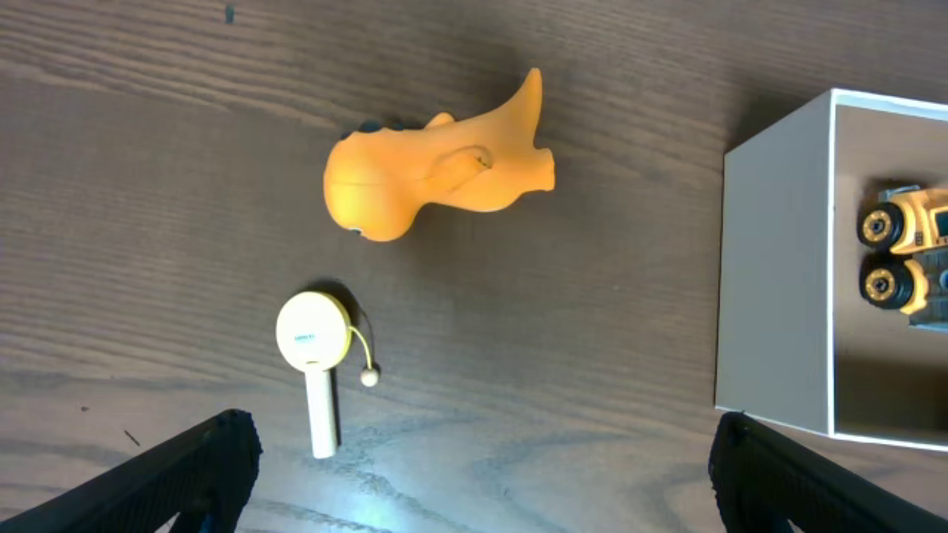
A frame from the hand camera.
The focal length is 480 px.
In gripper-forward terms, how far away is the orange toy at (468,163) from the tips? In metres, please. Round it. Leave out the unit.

0.19

